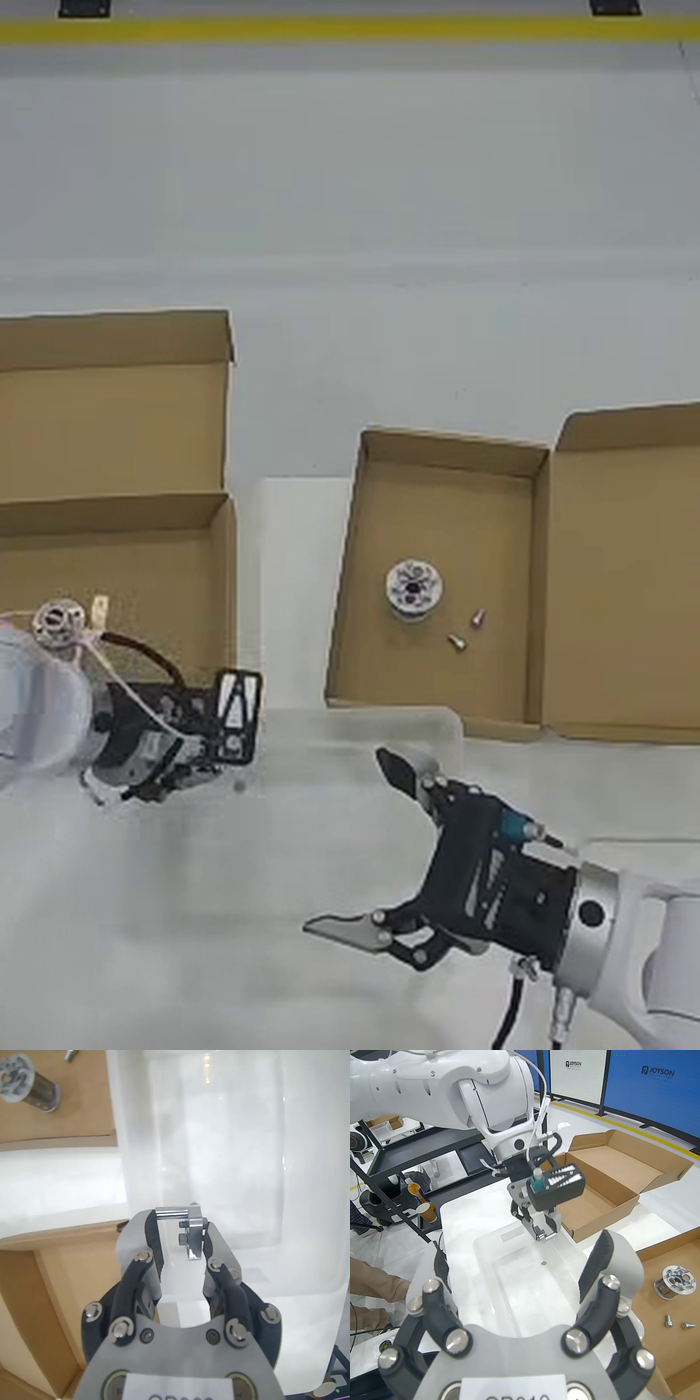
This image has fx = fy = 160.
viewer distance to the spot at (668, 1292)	29cm
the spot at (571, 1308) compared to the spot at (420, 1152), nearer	the spot at (571, 1308)
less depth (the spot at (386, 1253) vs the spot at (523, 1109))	the spot at (523, 1109)
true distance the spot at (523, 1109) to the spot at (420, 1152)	71cm
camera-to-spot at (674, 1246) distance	35cm
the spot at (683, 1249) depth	35cm
